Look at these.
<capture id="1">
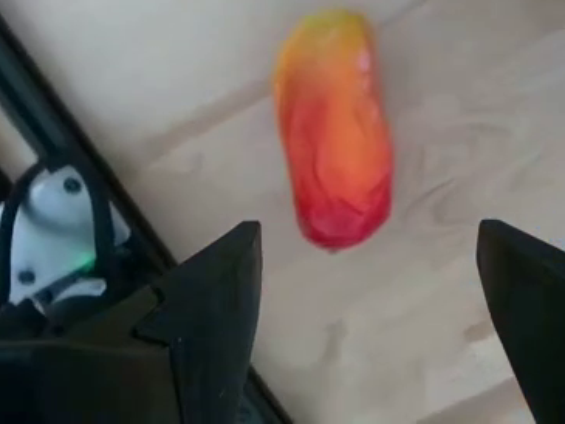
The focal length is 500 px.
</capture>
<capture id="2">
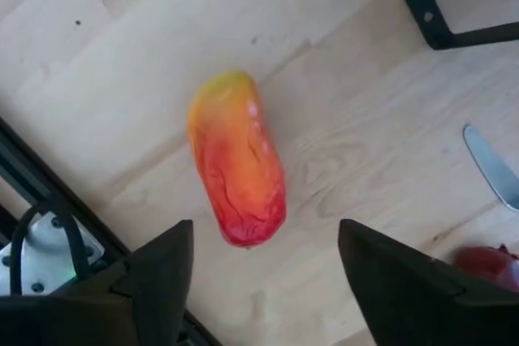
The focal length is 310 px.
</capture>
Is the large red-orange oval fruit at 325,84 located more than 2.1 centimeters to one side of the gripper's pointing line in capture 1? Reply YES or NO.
NO
